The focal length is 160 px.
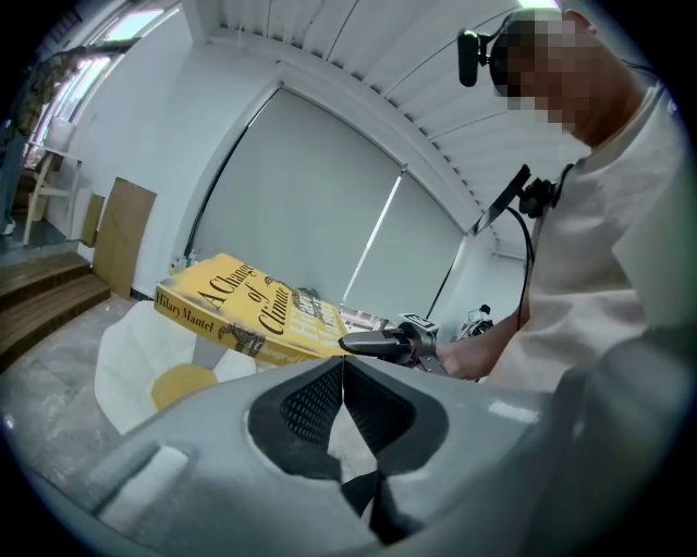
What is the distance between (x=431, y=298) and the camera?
8.286 ft

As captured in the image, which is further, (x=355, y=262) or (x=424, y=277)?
(x=424, y=277)

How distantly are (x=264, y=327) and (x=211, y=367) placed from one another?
105.6cm

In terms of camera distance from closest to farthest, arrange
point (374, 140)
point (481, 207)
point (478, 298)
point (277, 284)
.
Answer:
point (277, 284)
point (374, 140)
point (481, 207)
point (478, 298)

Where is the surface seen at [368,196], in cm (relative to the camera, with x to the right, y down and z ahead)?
(24.8, -92.4, 177.0)

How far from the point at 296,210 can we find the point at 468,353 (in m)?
1.70

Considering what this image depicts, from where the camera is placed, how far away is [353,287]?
6.402 ft

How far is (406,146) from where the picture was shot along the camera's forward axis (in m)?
1.62

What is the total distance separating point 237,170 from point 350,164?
3.840 ft

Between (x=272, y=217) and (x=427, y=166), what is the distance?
1981 millimetres

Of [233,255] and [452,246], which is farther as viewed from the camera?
[452,246]

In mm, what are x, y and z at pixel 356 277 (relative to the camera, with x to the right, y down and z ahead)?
(113, 16, 1934)

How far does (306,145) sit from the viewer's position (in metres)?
1.42

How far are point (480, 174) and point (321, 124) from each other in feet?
6.55

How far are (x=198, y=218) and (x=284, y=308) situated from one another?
5.933ft

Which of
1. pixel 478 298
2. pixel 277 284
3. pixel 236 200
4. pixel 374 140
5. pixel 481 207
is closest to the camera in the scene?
pixel 277 284

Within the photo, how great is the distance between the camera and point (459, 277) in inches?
95.40

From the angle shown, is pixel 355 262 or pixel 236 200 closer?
pixel 236 200

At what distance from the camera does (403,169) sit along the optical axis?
1.80 m

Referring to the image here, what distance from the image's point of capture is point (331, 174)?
1582mm

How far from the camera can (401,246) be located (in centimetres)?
206.7

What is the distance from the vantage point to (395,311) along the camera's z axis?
229.0 centimetres

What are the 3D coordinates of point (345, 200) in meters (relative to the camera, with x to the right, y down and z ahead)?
(-0.014, -0.830, 1.697)
